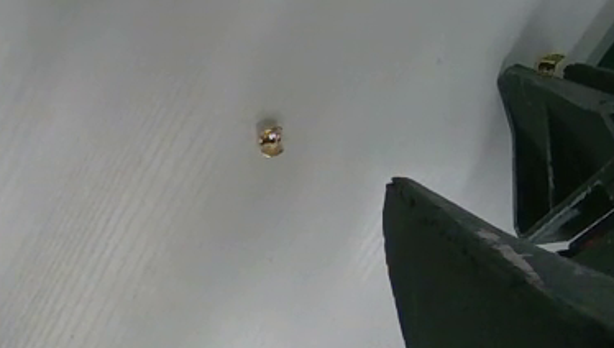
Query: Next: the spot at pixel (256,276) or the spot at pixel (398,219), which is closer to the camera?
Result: spot at pixel (398,219)
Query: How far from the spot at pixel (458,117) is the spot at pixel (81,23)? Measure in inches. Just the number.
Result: 6.8
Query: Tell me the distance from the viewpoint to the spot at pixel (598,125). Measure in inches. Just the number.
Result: 10.6
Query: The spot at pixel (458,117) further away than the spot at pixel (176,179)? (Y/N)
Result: Y
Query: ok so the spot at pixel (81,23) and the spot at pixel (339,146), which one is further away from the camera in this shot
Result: spot at pixel (339,146)
